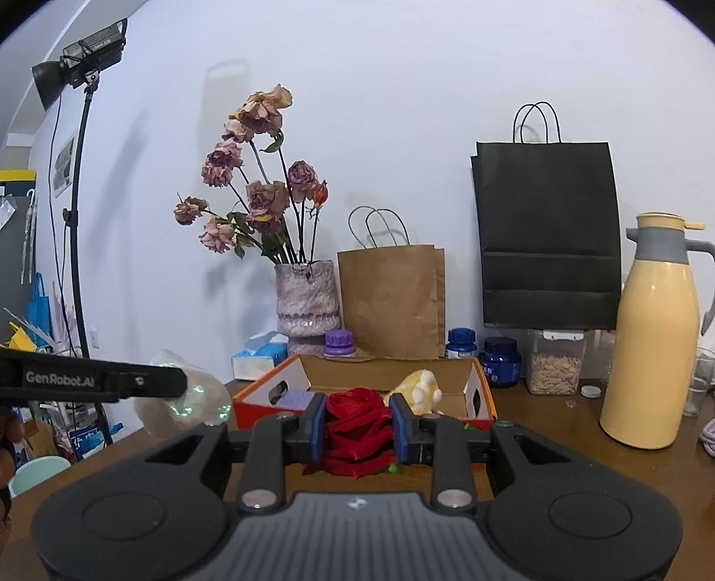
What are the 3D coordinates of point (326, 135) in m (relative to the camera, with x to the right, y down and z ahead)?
(-0.074, -0.428, 0.673)

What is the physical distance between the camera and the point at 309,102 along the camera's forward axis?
0.666 metres

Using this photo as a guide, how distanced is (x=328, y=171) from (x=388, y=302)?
33.3cm

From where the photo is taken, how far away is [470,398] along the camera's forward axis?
1.624 feet

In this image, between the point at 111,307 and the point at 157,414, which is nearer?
the point at 157,414

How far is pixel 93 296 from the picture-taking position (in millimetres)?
1169

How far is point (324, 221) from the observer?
2.356ft

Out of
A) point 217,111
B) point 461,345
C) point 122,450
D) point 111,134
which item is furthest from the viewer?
point 111,134

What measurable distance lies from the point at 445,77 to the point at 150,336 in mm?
1199

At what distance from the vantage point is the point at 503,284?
1.669ft

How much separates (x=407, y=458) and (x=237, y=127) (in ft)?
2.061

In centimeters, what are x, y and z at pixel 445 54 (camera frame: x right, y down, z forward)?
(19.2, -59.1, 53.4)

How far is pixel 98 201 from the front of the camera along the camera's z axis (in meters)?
1.052

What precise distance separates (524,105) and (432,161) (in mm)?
234

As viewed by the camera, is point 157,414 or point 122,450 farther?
point 122,450

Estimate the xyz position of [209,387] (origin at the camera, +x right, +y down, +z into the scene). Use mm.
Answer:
(-104, 46, 214)

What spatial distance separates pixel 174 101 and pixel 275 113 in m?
0.786

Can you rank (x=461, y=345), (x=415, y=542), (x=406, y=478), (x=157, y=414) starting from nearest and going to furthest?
(x=415, y=542), (x=157, y=414), (x=406, y=478), (x=461, y=345)

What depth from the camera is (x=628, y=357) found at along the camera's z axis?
32.7 centimetres

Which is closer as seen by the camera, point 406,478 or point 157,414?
point 157,414

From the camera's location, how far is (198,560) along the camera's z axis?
0.120 ft

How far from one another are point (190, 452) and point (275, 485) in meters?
0.031

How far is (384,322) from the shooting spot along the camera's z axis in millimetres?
632
